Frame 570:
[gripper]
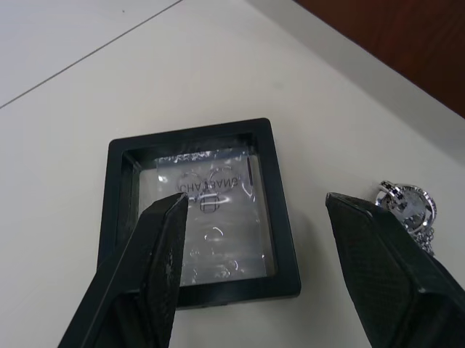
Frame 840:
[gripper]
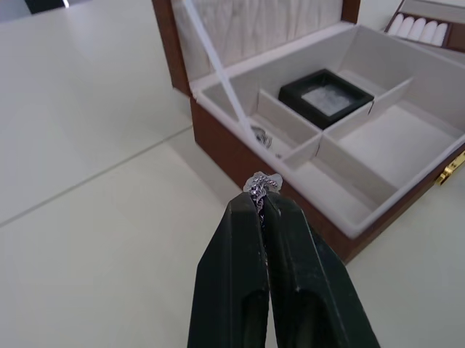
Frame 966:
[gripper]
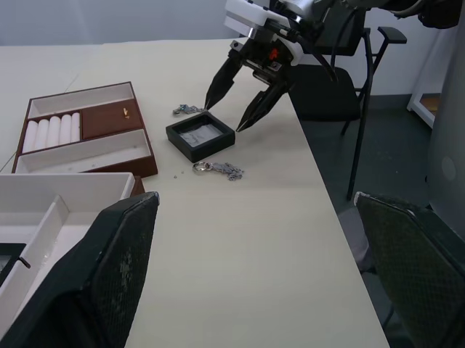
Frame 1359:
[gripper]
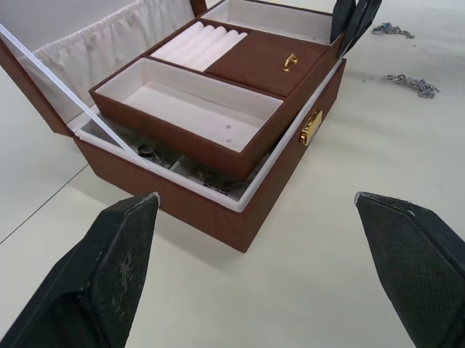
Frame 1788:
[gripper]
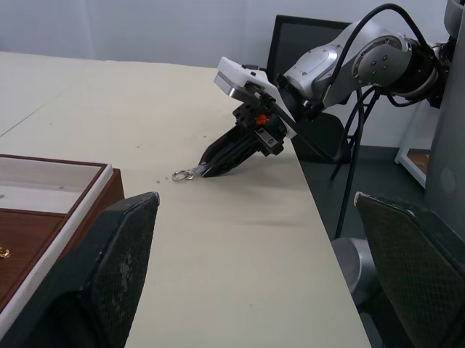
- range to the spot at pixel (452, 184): 21.4 centimeters
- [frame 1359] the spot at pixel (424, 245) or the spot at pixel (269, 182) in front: the spot at pixel (424, 245)
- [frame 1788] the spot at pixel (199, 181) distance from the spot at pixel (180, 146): 8.3 centimeters
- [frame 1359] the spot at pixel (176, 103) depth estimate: 26.2 centimeters
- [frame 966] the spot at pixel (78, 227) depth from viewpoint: 29.2 centimeters
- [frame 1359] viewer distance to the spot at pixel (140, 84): 28.7 centimeters
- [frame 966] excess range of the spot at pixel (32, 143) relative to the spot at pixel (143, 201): 27.9 centimeters
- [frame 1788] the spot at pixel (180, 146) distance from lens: 38.7 centimeters
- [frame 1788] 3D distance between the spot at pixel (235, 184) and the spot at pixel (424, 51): 25.4 centimeters
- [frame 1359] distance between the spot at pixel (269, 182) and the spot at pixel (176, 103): 11.6 centimeters
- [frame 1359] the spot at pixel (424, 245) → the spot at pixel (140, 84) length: 28.0 centimeters
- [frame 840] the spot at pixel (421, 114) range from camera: 30.2 centimeters
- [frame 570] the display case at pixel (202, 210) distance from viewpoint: 11.6 centimeters
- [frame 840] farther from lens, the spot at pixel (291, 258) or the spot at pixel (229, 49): the spot at pixel (229, 49)
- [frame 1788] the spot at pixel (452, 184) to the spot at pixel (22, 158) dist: 34.2 centimeters
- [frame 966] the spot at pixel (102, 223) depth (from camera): 7.2 centimeters
